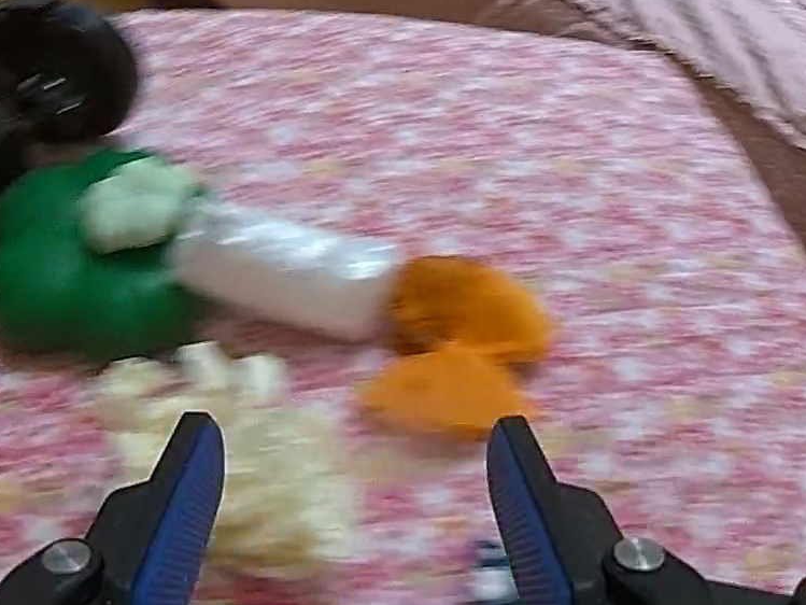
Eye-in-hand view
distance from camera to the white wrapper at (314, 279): 20.9 cm
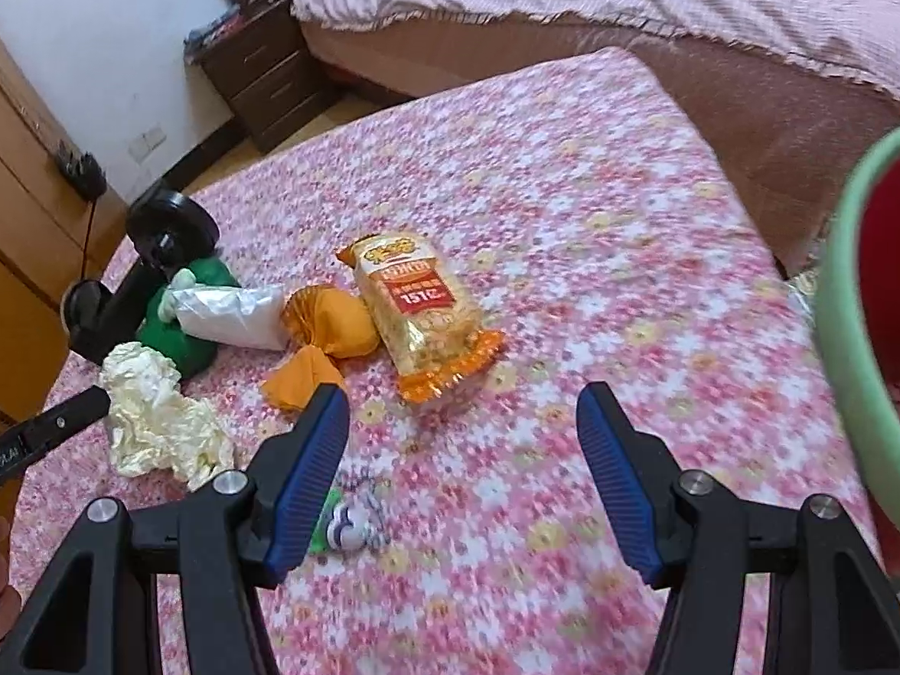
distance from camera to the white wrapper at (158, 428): 18.6 cm
